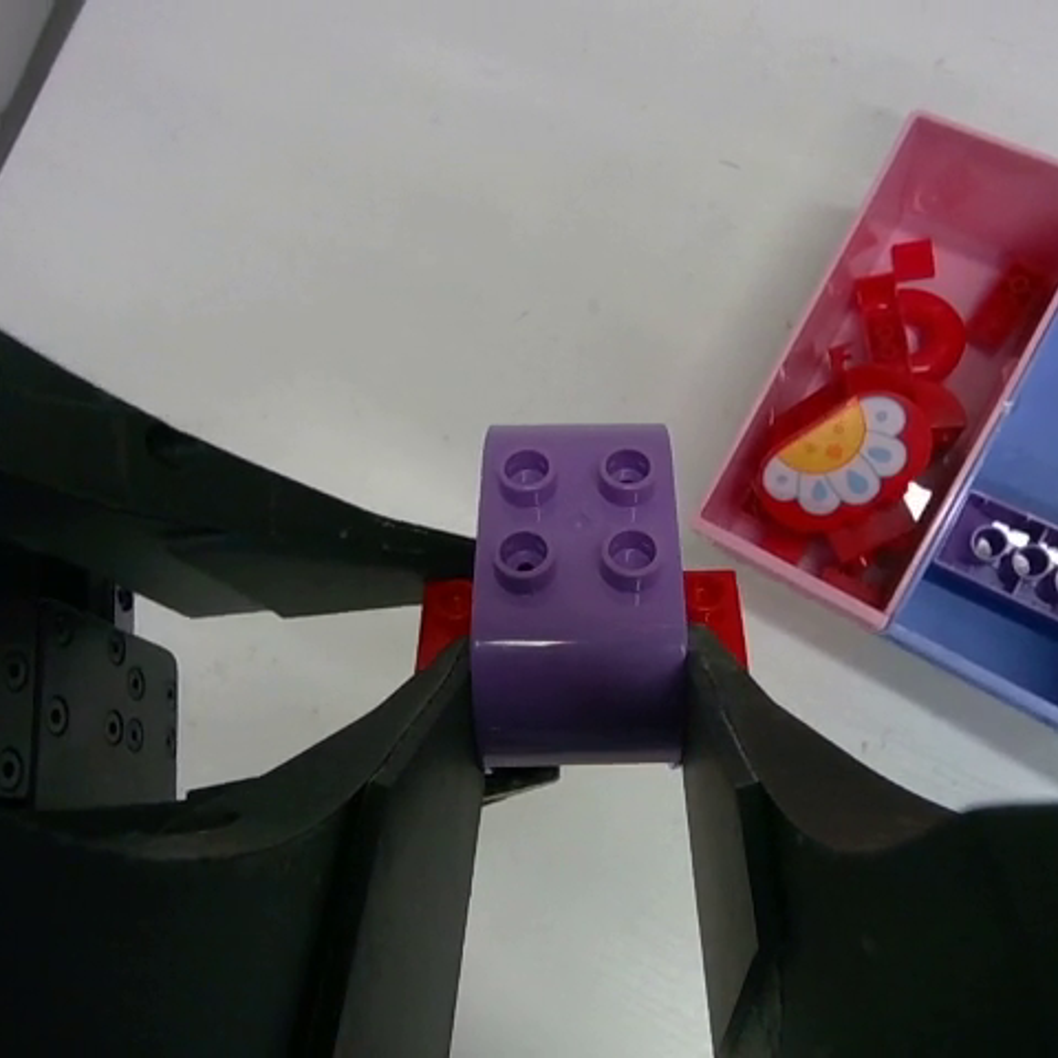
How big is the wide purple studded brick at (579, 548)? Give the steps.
Actual size ≈ 5.4 cm
Edge pixels: (579, 426), (579, 761)
Size in pixels = 761 - 426 = 335 px
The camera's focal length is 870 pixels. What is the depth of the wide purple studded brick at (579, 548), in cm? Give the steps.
Distance = focal length * actual size / size in pixels = 870 * 5.4 / 335 = 14.0 cm
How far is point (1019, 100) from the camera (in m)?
0.36
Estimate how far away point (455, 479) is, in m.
0.40
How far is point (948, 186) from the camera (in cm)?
32.6
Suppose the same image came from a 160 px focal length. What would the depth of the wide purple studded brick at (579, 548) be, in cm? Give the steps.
Distance = focal length * actual size / size in pixels = 160 * 5.4 / 335 = 2.6 cm
